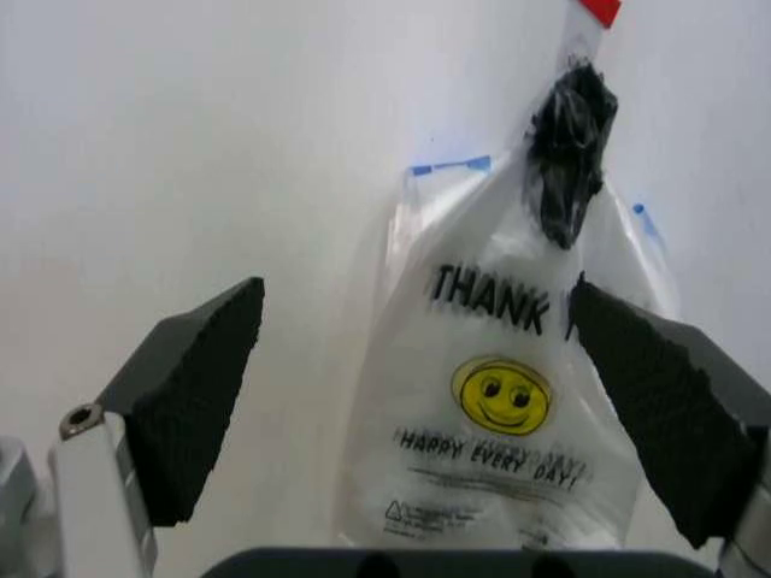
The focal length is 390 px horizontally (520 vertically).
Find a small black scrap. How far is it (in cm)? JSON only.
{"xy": [574, 121], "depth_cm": 36.1}
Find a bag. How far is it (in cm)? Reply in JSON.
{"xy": [488, 442], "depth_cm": 44.7}
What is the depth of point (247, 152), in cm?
36.3
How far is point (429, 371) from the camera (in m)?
0.416
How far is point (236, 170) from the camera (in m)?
0.365
